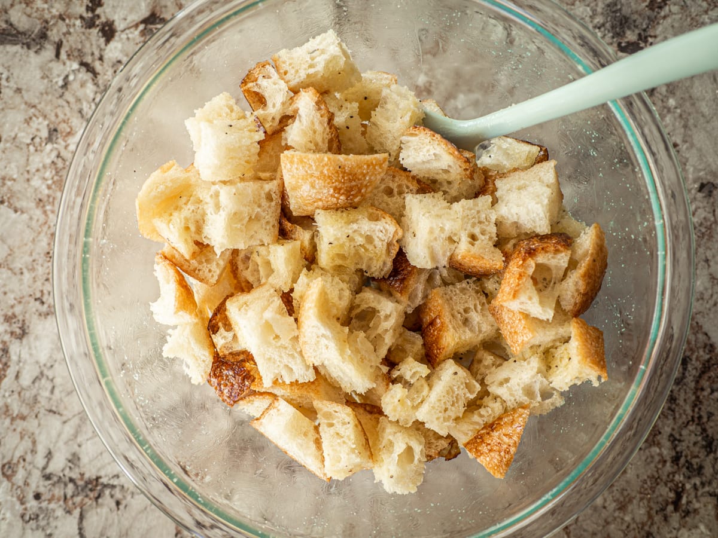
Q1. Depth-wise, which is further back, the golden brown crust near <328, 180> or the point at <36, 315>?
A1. the point at <36, 315>

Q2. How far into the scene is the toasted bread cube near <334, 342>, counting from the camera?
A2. approximately 326 millimetres

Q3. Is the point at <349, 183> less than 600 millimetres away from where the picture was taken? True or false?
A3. true

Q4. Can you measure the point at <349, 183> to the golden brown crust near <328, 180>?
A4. approximately 8 millimetres

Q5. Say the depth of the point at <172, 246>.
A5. approximately 345 millimetres

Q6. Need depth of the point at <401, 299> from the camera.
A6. approximately 348 millimetres

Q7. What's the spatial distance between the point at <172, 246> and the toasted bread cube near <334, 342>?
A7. approximately 74 millimetres

